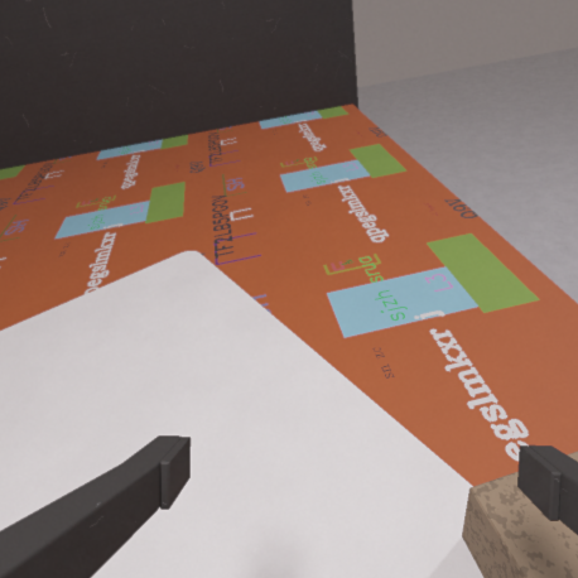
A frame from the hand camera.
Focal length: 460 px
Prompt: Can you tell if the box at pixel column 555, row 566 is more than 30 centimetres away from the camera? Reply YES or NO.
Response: NO

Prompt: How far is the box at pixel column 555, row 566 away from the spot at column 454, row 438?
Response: About 10.9 centimetres

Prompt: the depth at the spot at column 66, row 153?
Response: About 89.5 centimetres

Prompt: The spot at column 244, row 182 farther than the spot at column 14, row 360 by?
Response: About 26.0 centimetres

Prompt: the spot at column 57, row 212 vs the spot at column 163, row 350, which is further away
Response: The spot at column 57, row 212

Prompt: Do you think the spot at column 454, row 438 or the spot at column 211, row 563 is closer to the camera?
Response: The spot at column 211, row 563

